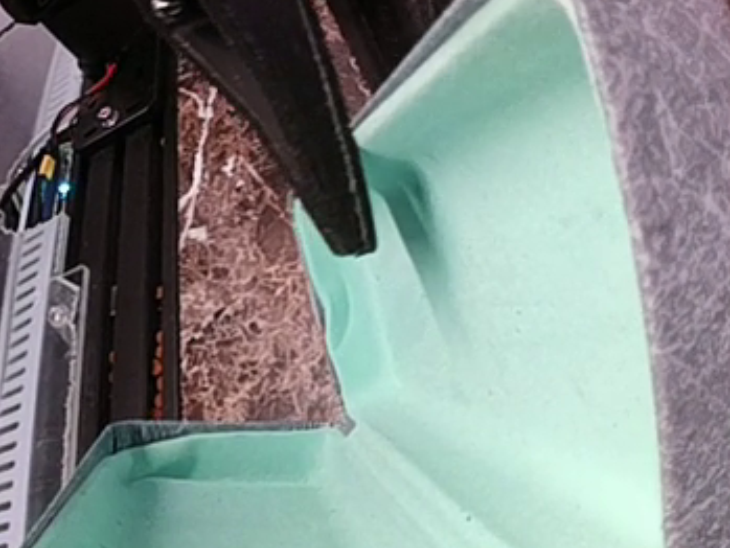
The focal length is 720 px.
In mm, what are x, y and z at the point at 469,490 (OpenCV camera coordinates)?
(19, 37, 120)

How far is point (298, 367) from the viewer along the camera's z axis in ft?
0.911

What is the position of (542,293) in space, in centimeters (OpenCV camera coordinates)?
(2.2, 0.2, 8.6)

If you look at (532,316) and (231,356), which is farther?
(231,356)

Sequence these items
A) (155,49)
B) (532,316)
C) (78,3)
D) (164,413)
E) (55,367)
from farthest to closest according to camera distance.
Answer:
(155,49), (78,3), (55,367), (164,413), (532,316)

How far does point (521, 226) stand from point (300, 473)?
0.122 m

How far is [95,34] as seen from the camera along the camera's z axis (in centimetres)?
43.5

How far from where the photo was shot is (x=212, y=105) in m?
0.396

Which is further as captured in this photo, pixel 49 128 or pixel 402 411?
pixel 49 128

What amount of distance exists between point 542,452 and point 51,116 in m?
0.480

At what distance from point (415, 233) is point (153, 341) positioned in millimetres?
223

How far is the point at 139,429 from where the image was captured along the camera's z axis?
0.618ft

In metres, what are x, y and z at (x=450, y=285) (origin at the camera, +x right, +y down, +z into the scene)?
(0.014, 0.002, 0.120)

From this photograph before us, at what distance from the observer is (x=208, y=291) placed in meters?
0.321

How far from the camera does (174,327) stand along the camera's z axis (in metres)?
0.318

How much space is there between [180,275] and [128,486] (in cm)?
17.8

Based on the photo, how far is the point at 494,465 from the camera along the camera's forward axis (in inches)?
4.35

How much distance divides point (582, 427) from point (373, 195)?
2.67 inches

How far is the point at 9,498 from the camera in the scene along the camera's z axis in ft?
0.989

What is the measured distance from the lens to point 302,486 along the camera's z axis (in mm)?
181

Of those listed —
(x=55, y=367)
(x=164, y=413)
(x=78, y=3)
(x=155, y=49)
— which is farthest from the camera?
(x=155, y=49)

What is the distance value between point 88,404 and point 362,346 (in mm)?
189
